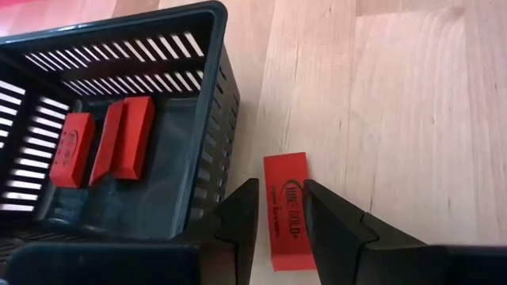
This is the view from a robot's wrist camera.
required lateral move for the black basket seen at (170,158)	left
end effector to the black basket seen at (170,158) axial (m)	0.042
